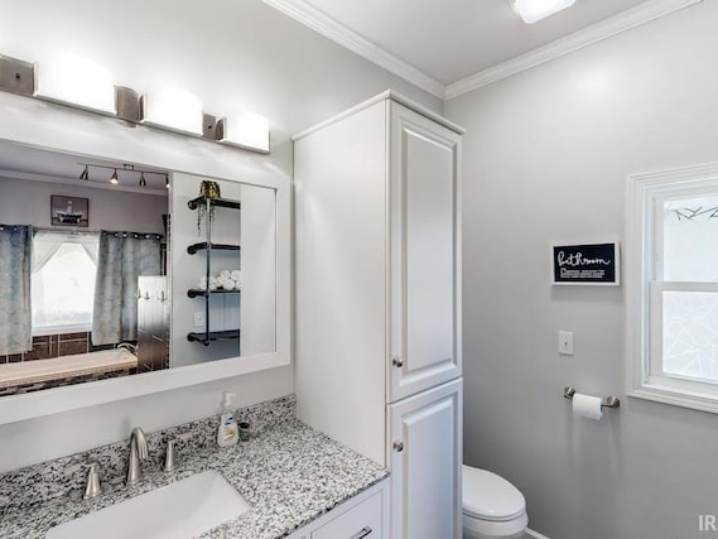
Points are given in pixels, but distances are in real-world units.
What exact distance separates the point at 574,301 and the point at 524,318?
277 millimetres

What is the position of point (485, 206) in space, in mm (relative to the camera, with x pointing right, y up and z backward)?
(764, 383, -2269)

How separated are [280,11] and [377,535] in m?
2.11

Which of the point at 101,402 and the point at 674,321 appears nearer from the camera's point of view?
the point at 101,402

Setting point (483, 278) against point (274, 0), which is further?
point (483, 278)

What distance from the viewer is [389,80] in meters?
2.15

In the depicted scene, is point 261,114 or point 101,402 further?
point 261,114

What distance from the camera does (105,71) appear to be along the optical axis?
116 cm

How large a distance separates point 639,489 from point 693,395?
0.51m

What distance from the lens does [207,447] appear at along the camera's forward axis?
4.60 feet

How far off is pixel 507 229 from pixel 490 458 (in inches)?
53.9

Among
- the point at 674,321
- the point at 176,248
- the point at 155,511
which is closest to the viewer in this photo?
the point at 155,511

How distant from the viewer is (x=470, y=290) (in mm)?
2333

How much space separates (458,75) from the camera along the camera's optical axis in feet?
7.55

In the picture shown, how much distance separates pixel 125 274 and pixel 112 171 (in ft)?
1.13

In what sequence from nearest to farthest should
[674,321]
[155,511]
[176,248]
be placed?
1. [155,511]
2. [176,248]
3. [674,321]

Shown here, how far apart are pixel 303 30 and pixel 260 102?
449 millimetres

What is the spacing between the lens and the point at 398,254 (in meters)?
1.32

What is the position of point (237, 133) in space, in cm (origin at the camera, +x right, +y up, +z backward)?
(-48, 54, -148)

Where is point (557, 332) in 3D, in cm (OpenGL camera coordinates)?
(105, -33, -198)

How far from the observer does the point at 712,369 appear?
1.63m

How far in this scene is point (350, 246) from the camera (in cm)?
142

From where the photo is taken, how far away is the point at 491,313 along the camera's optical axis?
2.23m
